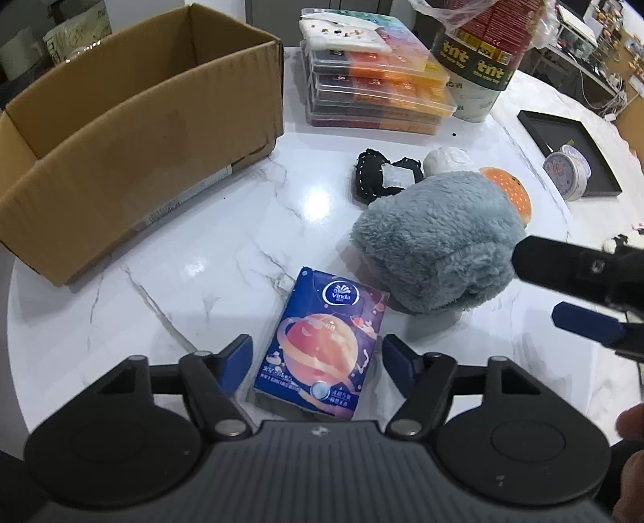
How far away from the viewer does pixel <329, 154> sit?
23.3 cm
Quick one: pixel <487, 120> or pixel <402, 195>, which is farther out from the camera?
Pixel <487, 120>
I want to know how far pixel <564, 342> is from the camera.
18.2 cm
Tell which is farther away: pixel <275, 283> or pixel <185, 127>.
Pixel <275, 283>
Q: distance between pixel <275, 253> and pixel <329, 154>?
10.1 cm
